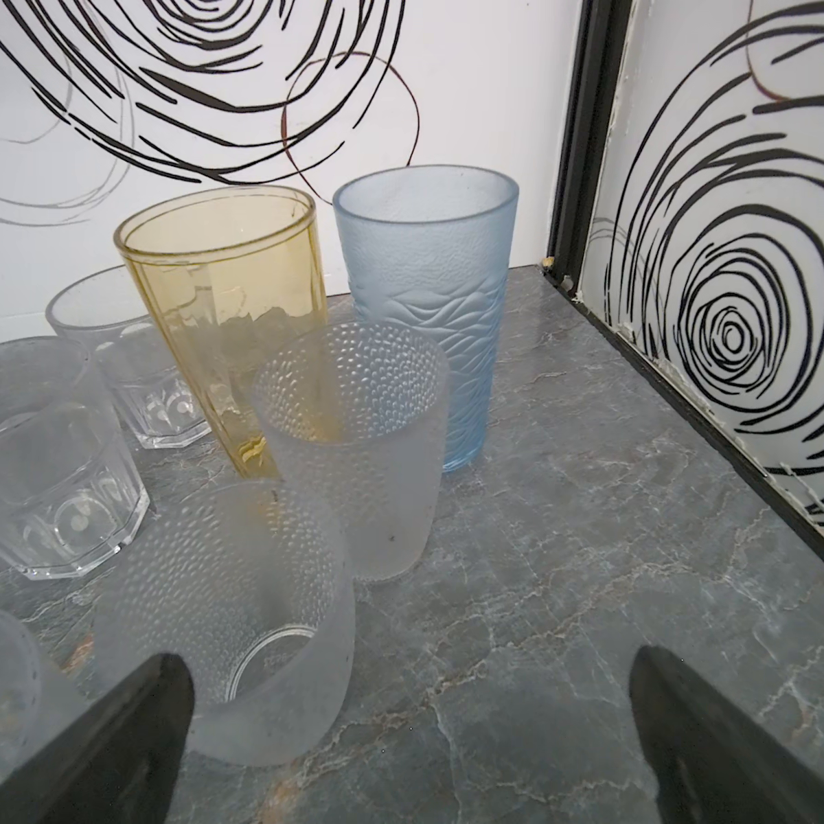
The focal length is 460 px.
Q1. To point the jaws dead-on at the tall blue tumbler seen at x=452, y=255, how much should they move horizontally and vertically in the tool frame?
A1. 0.021 m right and 0.055 m up

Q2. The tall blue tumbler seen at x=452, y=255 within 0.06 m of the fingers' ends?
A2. no

